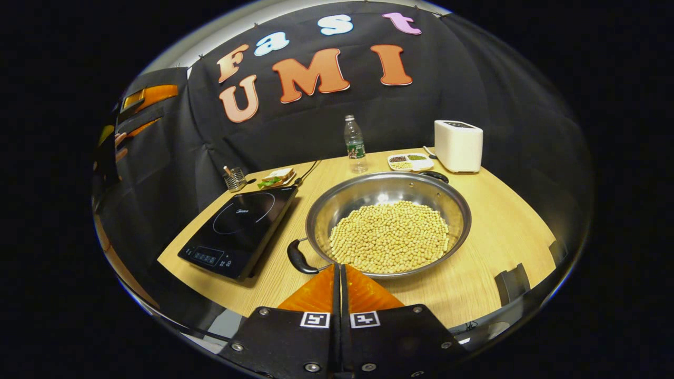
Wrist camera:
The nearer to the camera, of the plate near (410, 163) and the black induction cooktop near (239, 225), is the black induction cooktop.
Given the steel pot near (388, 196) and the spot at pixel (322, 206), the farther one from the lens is the steel pot near (388, 196).
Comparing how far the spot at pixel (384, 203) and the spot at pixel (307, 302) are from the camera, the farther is the spot at pixel (384, 203).
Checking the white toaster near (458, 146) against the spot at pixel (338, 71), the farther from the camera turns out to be the spot at pixel (338, 71).
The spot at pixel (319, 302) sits 3.3 inches from the camera.
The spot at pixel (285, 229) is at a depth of 14.4 inches.
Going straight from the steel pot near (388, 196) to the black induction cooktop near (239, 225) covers 13.3 inches.
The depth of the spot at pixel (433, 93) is 22.3 inches.
